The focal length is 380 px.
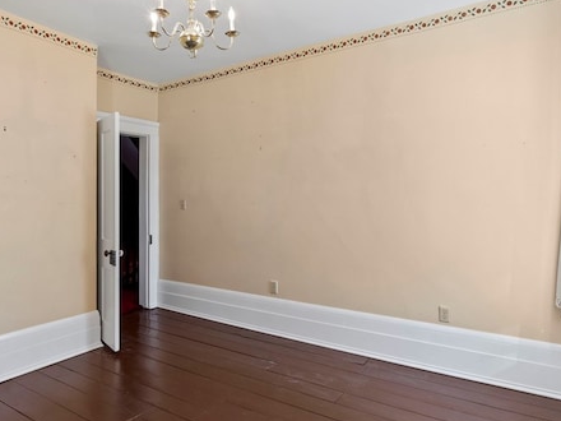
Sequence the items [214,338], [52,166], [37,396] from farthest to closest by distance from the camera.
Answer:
[214,338], [52,166], [37,396]

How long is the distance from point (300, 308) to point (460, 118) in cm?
222

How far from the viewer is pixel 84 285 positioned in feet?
11.6

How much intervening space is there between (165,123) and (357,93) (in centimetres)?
253

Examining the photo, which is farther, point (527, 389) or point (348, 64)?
point (348, 64)

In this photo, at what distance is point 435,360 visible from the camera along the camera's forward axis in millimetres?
3254

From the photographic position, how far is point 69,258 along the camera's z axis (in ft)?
11.1

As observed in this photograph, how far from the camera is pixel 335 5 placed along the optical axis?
2919 millimetres

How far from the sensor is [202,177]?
4.50 meters

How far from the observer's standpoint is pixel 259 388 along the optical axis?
2.92 metres

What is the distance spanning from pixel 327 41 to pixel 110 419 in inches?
138

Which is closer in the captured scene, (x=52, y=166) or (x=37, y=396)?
(x=37, y=396)

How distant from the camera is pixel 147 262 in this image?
15.7 ft

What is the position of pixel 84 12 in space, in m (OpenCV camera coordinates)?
(-1.55, -1.57, 2.83)

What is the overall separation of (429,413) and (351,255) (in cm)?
135

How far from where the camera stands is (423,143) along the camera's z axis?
128 inches

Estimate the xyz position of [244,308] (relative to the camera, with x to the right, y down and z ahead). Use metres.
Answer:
(-0.41, 1.05, 4.21)

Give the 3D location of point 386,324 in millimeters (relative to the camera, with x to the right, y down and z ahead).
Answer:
(896, 965, 3432)

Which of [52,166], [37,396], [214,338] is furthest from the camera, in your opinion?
[214,338]

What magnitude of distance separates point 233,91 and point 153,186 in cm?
162

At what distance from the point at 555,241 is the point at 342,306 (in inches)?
67.2

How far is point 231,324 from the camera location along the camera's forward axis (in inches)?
167
